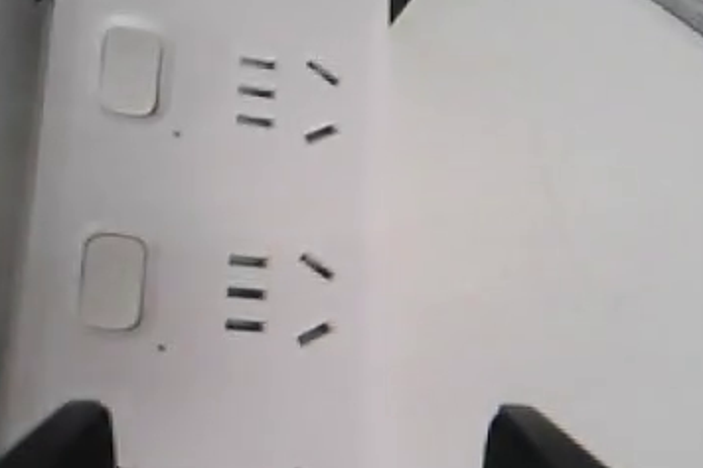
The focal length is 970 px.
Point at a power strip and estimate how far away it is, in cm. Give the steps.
Location: (192, 283)
Edge pixels: (18, 307), (364, 314)
Apparent size = √((364 - 18)² + (314 - 307)²) = 346 px
Real size ≈ 6.6 cm
Depth = focal length × real size / apparent size = 970 × 6.6 / 346 = 18.5 cm
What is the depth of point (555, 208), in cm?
24.8
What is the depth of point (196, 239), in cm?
18.6
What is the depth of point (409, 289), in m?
0.229
